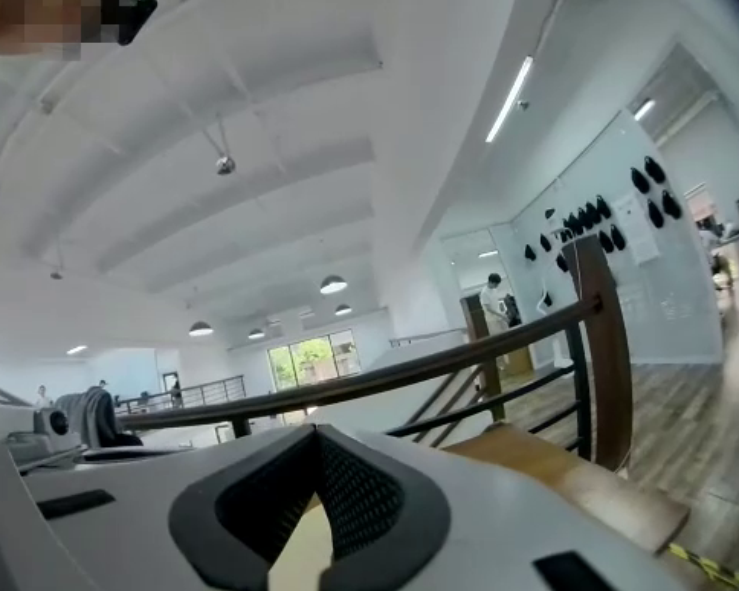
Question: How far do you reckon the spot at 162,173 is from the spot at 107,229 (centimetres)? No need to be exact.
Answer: 157 cm

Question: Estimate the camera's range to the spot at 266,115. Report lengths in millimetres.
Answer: 2077 mm

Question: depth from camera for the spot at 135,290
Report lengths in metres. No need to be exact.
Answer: 3.52 m

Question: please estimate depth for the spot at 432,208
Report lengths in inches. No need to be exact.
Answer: 92 in

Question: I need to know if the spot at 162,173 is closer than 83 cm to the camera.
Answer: no

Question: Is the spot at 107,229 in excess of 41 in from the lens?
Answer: yes

